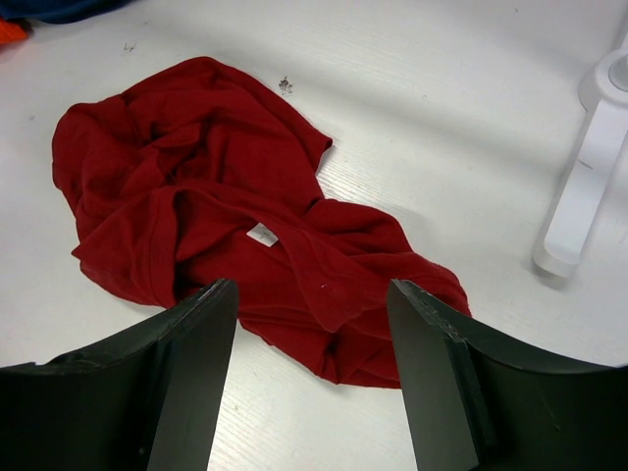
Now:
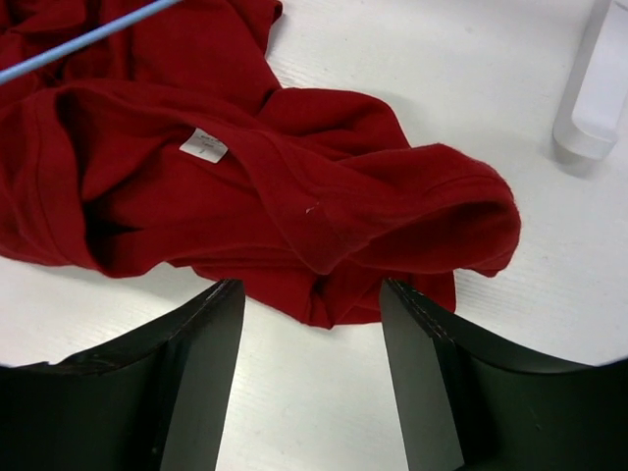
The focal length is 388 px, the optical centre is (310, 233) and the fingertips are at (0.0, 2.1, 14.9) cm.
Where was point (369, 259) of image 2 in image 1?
[367, 328]
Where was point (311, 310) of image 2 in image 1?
[323, 365]
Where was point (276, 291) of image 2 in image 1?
[298, 346]
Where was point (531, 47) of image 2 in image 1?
[517, 185]
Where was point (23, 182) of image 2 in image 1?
[141, 244]
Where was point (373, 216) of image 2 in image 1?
[365, 294]
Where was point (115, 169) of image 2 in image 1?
[200, 242]
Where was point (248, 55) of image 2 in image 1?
[303, 172]
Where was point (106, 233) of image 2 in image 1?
[184, 286]
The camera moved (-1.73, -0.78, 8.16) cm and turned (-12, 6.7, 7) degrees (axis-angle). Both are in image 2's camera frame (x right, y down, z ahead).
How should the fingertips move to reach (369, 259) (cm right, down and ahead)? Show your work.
Match in image 1: (367, 328)
Lens distortion: small
Without the rotation = (367, 328) rotated by (12, -6.7, -7) degrees = (326, 240)
Shift in x = 326 - 369 = -43 px
Pixels from centre = 326 - 310 = 16 px
Depth = (focal length · move right - pixels from centre · move ahead) / shift = (388 · (-1.73) - 16 · 8.16) / (-43) = (-671.24 - 130.56) / (-43) = -801.8 / (-43) = 18.6 cm
Right of the camera = (x - centre x) · depth / focal length = (369 - 310) · 18.6 / 388 = 2.8 cm
Down from the camera = (y - centre y) · depth / focal length = (259 - 233) · 18.6 / 388 = 1.2 cm
Offset = (right, down, depth) - fingertips = (2.8, 1.2, 18.6) - (0.0, 2.1, 14.9) = (2.8, -0.9, 3.7) cm
Between the fingers? no
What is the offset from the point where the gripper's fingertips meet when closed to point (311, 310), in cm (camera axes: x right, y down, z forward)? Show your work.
Match in image 1: (323, 365)
Lens distortion: small
Without the rotation = (323, 365) rotated by (12, -6.7, -7) degrees = (288, 280)
Shift in y = 280 - 310 = -30 px
Pixels from centre = 280 - 233 = 47 px
Depth = (focal length · move down - pixels from centre · move ahead) / shift = (388 · (-0.78) - 47 · 8.16) / (-30) = (-302.64 - 383.52) / (-30) = -686.16 / (-30) = 22.9 cm
Right of the camera = (x - centre x) · depth / focal length = (311 - 310) · 22.9 / 388 = 0.1 cm
Down from the camera = (y - centre y) · depth / focal length = (310 - 233) · 22.9 / 388 = 4.5 cm
Offset = (right, down, depth) - fingertips = (0.1, 4.5, 22.9) - (0.0, 2.1, 14.9) = (0.1, 2.4, 8.0) cm
Between the fingers? no
